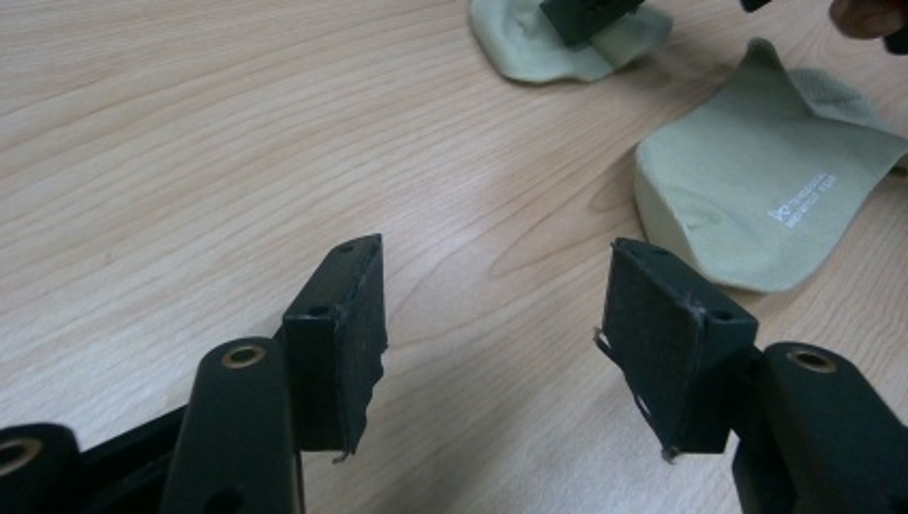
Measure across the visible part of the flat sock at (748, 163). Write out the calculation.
Physical size ≈ 7.8 cm
Edges: (690, 114), (838, 240)
Apparent size = √((838 - 690)² + (240 - 114)²) = 194 px
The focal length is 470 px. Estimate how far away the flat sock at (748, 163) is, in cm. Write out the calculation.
Distance from the camera = focal length × physical size / apparent size = 470 × 7.8 / 194 = 18.9 cm
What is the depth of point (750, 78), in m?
0.227
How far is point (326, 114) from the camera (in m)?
0.168
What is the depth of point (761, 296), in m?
0.159
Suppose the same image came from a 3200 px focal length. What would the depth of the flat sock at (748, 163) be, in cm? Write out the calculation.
Distance from the camera = focal length × physical size / apparent size = 3200 × 7.8 / 194 = 128.7 cm
